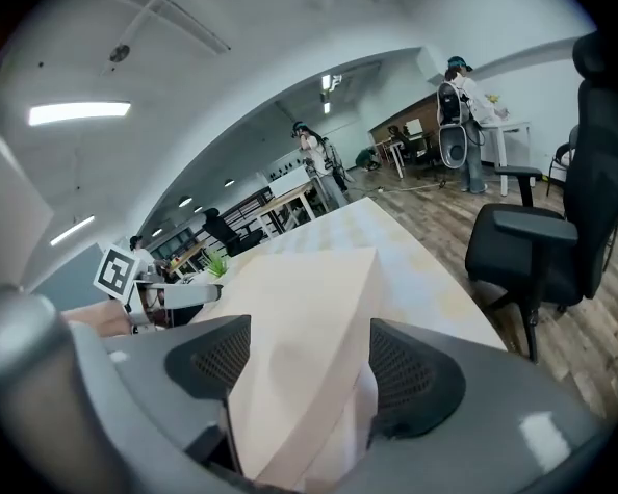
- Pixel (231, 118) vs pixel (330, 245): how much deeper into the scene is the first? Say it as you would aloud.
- One hundred forty-nine centimetres.
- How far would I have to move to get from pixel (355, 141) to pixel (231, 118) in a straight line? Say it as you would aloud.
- Four hundred forty-nine centimetres.
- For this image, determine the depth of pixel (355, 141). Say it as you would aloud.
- Four hundred eighty-three centimetres.
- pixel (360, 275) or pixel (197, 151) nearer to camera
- Pixel (360, 275).
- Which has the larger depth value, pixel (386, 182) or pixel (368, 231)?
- Pixel (386, 182).
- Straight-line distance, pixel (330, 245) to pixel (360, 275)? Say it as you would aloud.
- Twenty centimetres.
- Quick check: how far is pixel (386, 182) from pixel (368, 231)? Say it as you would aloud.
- Three hundred thirty-three centimetres.
